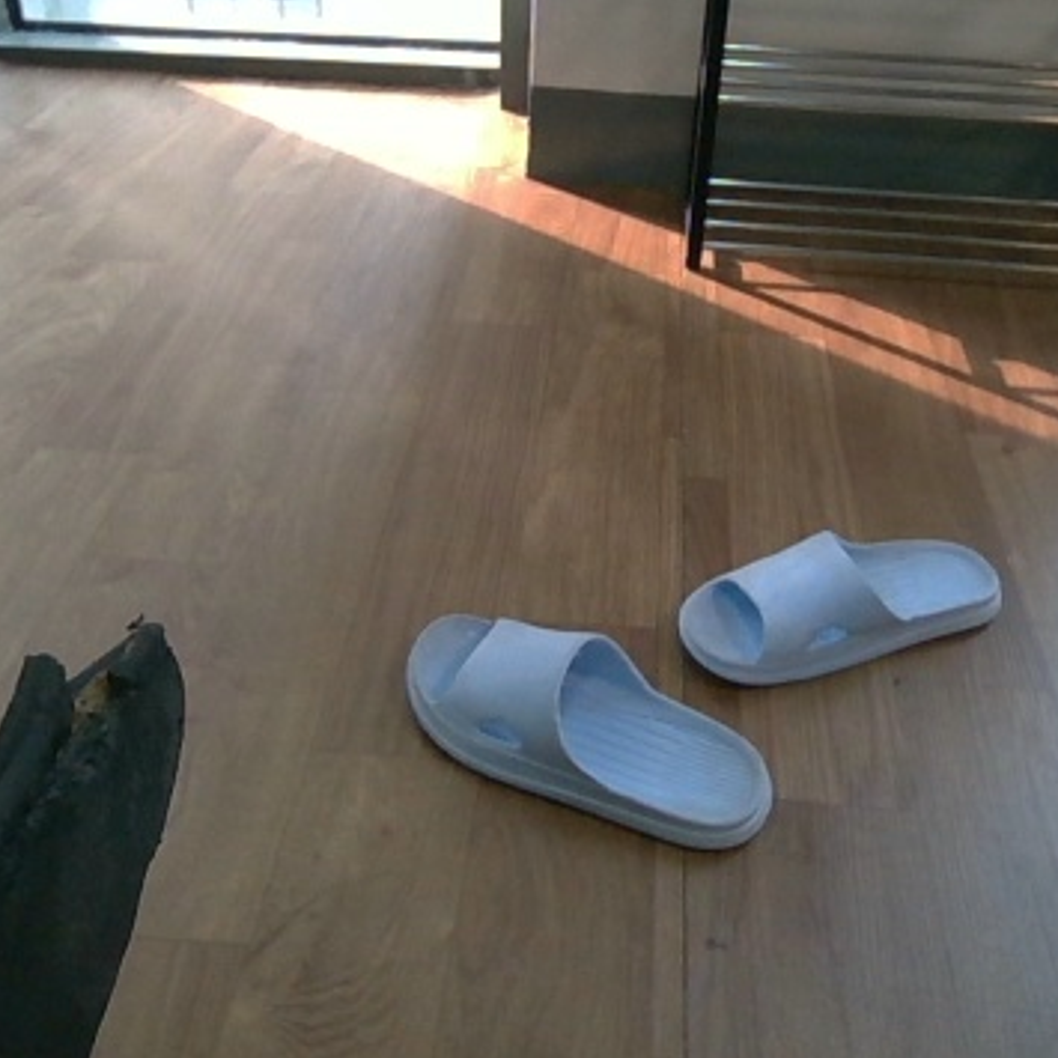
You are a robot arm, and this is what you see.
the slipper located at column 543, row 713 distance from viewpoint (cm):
71
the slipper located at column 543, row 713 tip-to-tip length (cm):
24
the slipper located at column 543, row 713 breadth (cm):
10
